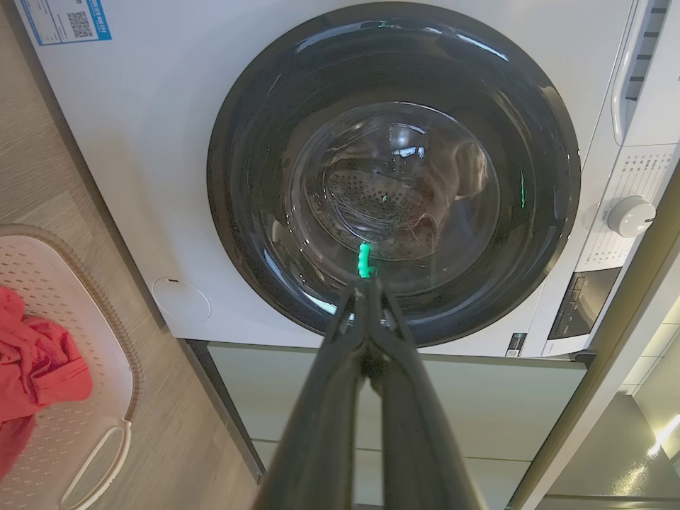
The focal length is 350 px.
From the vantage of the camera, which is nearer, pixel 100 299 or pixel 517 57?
pixel 517 57

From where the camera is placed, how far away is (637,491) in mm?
1106

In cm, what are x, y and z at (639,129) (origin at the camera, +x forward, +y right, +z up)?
(34.3, 33.4, 14.1)

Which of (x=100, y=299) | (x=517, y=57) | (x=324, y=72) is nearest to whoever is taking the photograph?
(x=517, y=57)

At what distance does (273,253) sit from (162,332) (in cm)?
39.1

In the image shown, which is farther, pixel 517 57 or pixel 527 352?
pixel 527 352

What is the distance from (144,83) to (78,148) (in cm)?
18.5

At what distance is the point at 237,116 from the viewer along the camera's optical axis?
40.7 centimetres

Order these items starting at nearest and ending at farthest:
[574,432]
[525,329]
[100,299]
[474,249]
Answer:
[100,299] → [474,249] → [525,329] → [574,432]

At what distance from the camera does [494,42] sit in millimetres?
306

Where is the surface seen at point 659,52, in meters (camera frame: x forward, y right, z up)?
(0.299, 0.320, 0.204)

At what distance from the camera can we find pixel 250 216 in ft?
1.591

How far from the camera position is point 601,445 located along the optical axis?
122.1cm

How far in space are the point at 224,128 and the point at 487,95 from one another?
0.298 meters

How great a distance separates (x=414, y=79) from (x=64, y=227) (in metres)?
0.533

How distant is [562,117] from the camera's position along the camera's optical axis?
1.082 ft

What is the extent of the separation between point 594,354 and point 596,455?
0.980 m

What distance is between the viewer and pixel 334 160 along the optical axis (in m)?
0.465

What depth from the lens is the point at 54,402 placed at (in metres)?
0.454

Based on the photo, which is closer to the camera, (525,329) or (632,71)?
(632,71)

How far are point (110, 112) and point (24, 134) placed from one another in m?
0.116

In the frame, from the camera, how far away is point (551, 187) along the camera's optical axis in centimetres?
37.2

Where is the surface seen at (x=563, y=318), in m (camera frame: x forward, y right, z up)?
(0.529, 0.361, -0.104)
